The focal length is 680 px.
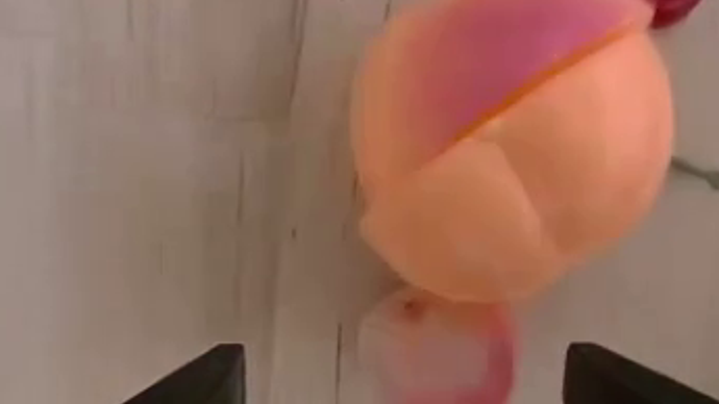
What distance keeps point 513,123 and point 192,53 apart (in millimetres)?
68

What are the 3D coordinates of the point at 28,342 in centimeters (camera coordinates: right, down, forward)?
(-6.9, 2.9, 13.6)

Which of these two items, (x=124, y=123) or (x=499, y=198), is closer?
(x=499, y=198)

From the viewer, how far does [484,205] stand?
0.099 m

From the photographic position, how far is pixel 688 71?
0.467 ft

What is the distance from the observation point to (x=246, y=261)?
13.8cm

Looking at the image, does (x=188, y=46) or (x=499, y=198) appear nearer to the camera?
(x=499, y=198)

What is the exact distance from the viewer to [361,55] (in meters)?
0.136

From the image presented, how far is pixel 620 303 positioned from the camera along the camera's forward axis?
14.6cm

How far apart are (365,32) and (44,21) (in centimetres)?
6.2

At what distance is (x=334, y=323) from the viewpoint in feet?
0.463

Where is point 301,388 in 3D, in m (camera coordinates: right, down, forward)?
(-0.013, 0.040, 0.142)

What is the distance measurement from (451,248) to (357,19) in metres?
0.056

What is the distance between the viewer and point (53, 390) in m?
0.138

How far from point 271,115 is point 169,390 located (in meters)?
0.067

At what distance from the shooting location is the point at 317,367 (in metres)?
0.142

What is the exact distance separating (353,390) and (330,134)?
0.055 meters

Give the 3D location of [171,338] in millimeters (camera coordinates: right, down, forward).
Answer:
(-39, 29, 139)

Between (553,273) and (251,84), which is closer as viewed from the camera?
(553,273)

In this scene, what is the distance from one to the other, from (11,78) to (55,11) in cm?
1.5

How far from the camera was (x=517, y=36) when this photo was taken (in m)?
0.100
